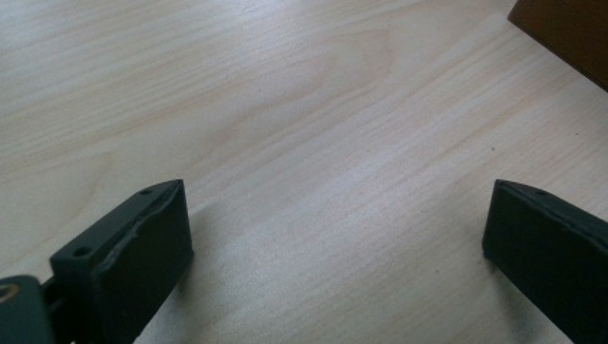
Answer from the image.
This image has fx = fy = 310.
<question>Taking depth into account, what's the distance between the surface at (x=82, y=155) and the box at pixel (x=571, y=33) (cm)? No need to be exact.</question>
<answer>I'd say 20 cm.</answer>
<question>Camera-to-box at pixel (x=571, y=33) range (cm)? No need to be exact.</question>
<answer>Approximately 13 cm.</answer>
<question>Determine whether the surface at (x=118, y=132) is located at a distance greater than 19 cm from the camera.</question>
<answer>no</answer>
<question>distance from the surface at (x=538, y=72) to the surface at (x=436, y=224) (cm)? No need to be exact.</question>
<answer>Roughly 9 cm in a straight line.</answer>
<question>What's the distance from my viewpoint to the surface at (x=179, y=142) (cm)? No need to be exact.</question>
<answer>Roughly 12 cm.</answer>
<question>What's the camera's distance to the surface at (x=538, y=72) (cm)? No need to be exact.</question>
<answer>The camera is 13 cm from the surface at (x=538, y=72).</answer>
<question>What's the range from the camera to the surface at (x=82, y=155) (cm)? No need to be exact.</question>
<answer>12 cm from the camera.</answer>
